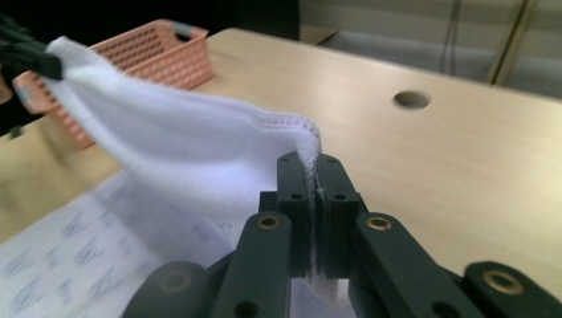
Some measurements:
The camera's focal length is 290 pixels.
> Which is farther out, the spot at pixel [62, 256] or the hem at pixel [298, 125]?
the spot at pixel [62, 256]
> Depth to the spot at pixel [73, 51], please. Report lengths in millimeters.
260 millimeters
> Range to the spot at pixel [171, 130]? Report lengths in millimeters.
166 millimeters
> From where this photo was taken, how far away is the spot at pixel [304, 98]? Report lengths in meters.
0.458 meters
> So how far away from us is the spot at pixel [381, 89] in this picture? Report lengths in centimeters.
44.2 centimeters
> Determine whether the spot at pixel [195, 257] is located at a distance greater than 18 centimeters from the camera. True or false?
true
